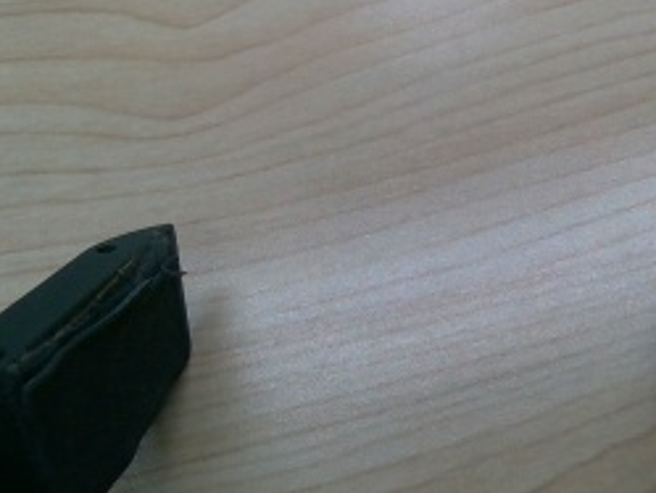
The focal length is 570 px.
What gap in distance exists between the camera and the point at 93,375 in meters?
0.068

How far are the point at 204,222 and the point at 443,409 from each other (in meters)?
0.054

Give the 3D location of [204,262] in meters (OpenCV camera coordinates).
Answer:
(-0.021, 0.003, 0.105)

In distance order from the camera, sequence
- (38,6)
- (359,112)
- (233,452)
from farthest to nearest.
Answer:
(38,6) > (359,112) > (233,452)

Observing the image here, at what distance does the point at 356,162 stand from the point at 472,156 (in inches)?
0.87

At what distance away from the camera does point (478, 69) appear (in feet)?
0.377

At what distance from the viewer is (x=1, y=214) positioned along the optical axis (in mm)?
114

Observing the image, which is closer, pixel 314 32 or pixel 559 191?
pixel 559 191

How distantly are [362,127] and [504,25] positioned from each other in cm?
4.0

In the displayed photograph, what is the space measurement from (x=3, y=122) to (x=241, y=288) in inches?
2.49

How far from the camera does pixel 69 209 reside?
0.370 feet

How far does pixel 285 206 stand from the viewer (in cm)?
10.7

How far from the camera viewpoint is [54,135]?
0.120 metres

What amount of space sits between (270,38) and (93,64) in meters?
0.038

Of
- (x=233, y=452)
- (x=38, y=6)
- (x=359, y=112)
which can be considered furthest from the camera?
(x=38, y=6)

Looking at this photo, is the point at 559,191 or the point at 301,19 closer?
the point at 559,191

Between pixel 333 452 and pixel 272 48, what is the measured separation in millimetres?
82

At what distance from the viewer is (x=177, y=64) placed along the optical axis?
124mm

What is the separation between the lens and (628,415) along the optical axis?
85 mm

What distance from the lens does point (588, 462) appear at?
0.272ft

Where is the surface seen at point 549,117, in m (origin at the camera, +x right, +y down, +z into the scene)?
(0.044, -0.026, 0.108)

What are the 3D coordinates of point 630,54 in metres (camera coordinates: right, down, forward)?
(0.064, -0.041, 0.112)

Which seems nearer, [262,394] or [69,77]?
[262,394]
